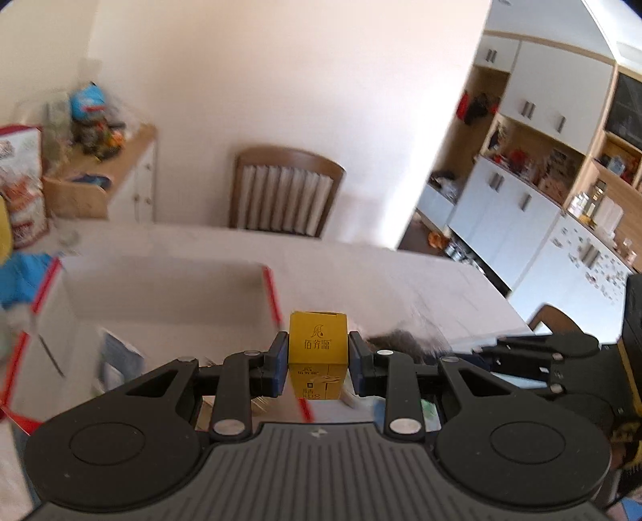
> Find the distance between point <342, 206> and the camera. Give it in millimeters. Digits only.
1416
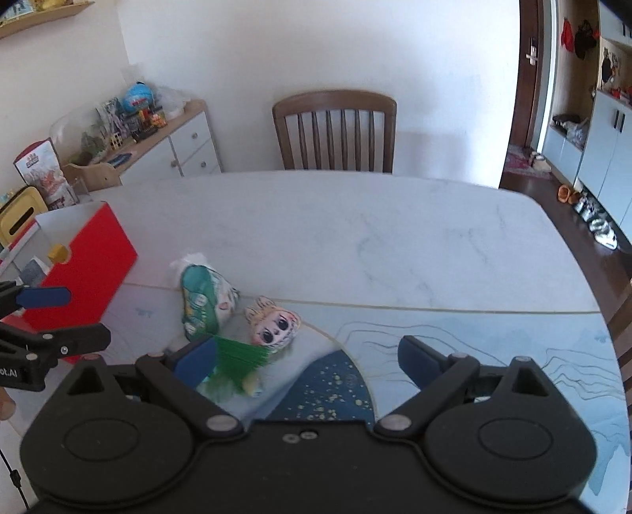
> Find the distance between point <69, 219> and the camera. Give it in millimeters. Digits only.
380
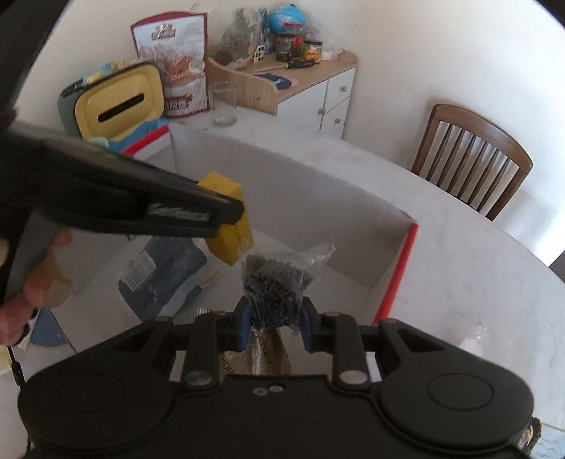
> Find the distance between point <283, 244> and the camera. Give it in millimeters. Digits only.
295
